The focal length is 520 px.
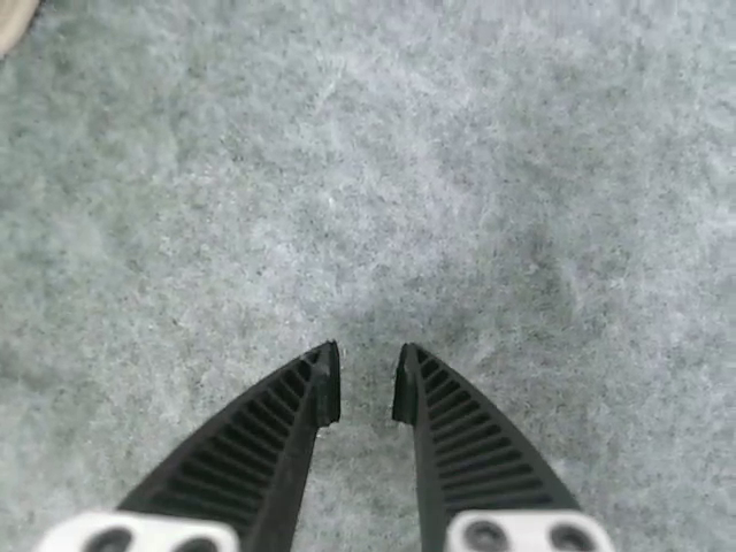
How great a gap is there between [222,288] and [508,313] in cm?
8.7

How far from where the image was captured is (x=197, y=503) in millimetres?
78

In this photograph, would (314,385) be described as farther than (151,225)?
No

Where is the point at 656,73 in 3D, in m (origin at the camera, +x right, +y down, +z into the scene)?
(0.095, -0.070, 0.178)

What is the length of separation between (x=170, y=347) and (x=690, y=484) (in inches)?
6.45

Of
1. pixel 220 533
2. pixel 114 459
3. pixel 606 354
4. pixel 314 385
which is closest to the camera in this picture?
pixel 220 533

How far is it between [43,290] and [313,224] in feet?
0.251

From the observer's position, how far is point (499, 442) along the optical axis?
0.100 m

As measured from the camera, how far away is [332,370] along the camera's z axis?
12.2cm

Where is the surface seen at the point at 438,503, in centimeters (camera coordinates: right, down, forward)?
(1.0, 3.8, 8.7)

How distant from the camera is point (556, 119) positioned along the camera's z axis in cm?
17.1

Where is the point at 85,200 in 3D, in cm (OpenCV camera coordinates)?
(-8.3, -2.2, 14.8)

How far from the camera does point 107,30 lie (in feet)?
0.506

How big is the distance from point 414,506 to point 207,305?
83 mm

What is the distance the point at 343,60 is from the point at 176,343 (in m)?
0.100

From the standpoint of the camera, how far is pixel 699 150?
7.00 inches

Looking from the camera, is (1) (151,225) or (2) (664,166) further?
(2) (664,166)

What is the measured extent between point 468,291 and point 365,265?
0.033 m

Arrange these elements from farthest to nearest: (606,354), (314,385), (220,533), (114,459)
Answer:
(606,354)
(114,459)
(314,385)
(220,533)

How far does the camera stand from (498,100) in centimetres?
16.9

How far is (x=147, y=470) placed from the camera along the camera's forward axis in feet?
0.465

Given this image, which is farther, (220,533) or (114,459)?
(114,459)

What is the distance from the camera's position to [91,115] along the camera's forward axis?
151 millimetres
